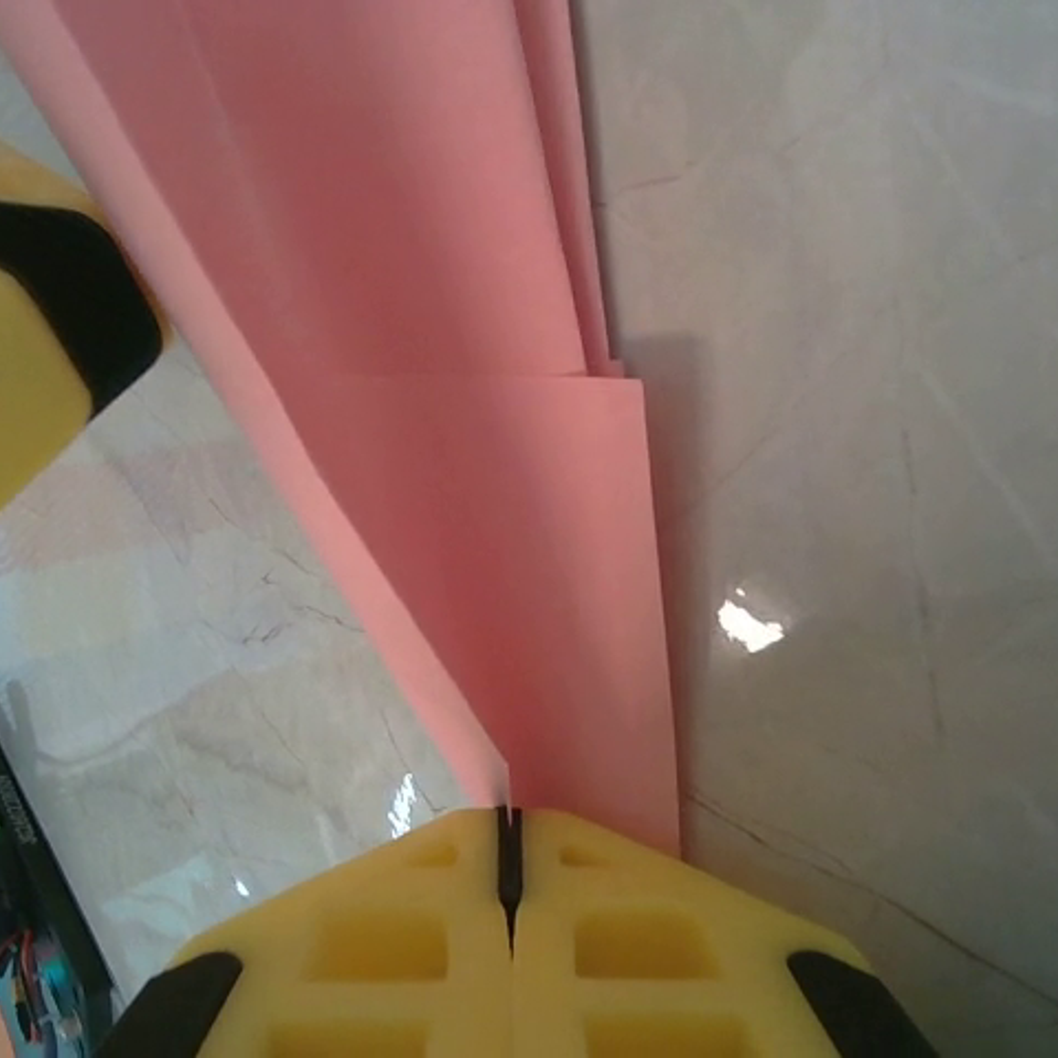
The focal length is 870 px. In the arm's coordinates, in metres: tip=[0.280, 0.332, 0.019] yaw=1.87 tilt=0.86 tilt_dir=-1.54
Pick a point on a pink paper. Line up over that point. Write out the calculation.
Pink paper: pixel (336, 181)
Spot straight below the gripper: (568, 827)
Offset right in the image ≈ -0.016 m
Offset up in the image ≈ 0.069 m
Image right, in the arm's axes = (cos(yaw), sin(yaw)) = (cos(1.87), sin(1.87)) = (-0.295, 0.956)
Image up, in the arm's axes = (-sin(yaw), cos(yaw)) = (-0.956, -0.295)
Move = offset right × image right + offset up × image up = -0.016 × (-0.295, 0.956) + 0.069 × (-0.956, -0.295) = (-0.061, -0.036) m
Target = tip + move = (0.280, 0.332) + (-0.061, -0.036) = (0.219, 0.296) m
Distance to move = √((-0.061)² + (-0.036)²) = 0.071 m
Lined up to begin with (within 0.02 m)? 0.071 ≥ 0.02, so no
